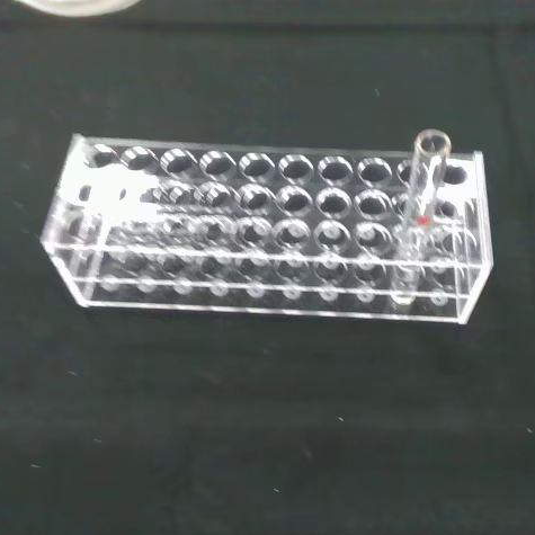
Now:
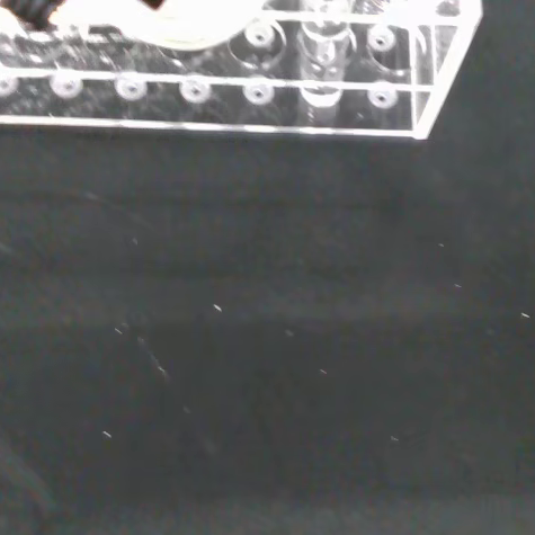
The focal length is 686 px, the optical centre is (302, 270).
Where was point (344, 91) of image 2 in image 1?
[416, 297]
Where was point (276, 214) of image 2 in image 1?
[375, 364]
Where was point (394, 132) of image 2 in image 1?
[446, 318]
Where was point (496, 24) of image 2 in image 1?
[504, 256]
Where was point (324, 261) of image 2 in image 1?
[405, 393]
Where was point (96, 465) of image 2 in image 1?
[273, 508]
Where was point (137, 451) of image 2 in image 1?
[297, 500]
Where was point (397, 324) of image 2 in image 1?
[450, 432]
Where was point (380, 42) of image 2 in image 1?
[437, 268]
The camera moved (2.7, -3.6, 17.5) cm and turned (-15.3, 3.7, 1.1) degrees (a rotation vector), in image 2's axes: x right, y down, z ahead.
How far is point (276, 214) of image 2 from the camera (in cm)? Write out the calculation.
In image 1: (375, 364)
Lens distortion: small
With the camera's turn undone = (375, 364) rotated by (15.3, -3.7, -1.1) degrees = (330, 179)
Disparity in x = 330 - 276 = 54 px
Pixels from centre = 330 - 302 = 28 px
Depth = (focal length * move right - pixels from centre * move ahead) / disparity = (686 * 2.7 - 28 * 17.5) / 54 = (1852.2 - 490) / 54 = 1362.2 / 54 = 25.2 cm
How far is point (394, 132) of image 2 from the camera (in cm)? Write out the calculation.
In image 1: (446, 318)
Lens distortion: small
With the camera's turn undone = (446, 318) rotated by (15.3, -3.7, -1.1) degrees = (401, 131)
Disparity in x = 401 - 394 = 7 px, too small to triangulate
Estimated depth ~ 26.3 cm
